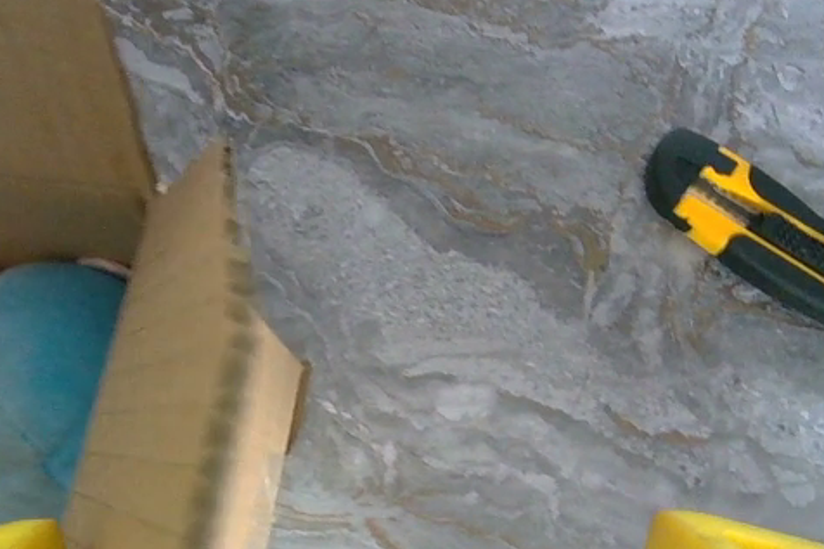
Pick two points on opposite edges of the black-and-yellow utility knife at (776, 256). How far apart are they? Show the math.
Real size ≈ 3.7 cm
Opposite edges: (756, 287), (810, 208)
Size in pixels = √((810 - 756)² + (287 - 208)²) = 96 px
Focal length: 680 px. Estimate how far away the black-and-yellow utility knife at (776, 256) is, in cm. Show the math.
Distance from the camera = focal length · real size / size in pixels = 680 · 3.7 / 96 = 26.2 cm
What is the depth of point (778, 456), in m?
0.254
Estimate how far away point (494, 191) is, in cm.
30.2
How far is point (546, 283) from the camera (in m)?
0.286
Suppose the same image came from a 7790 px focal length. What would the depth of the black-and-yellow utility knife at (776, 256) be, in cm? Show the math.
Distance from the camera = focal length · real size / size in pixels = 7790 · 3.7 / 96 = 300.2 cm
